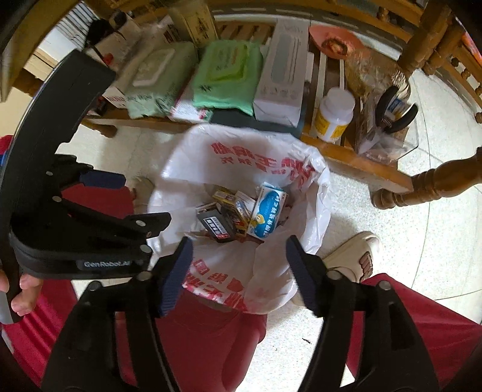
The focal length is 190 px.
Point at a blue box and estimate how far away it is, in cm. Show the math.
Location: (267, 215)
Endpoints: (257, 238), (274, 187)
Span in pixels = sqrt((274 - 257)^2 + (238 - 187)^2) = 54 px
Real span ≈ 11.4 cm
Depth = focal length * real span / span in pixels = 190 * 11.4 / 54 = 40.1 cm
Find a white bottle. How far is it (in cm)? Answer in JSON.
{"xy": [333, 115], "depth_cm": 20.2}
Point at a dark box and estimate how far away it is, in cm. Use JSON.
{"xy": [215, 226], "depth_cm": 38.0}
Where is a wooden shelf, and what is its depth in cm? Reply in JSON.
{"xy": [355, 157], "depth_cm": 25.9}
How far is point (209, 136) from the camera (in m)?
0.269
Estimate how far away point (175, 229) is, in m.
0.300
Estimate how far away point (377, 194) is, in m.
0.371
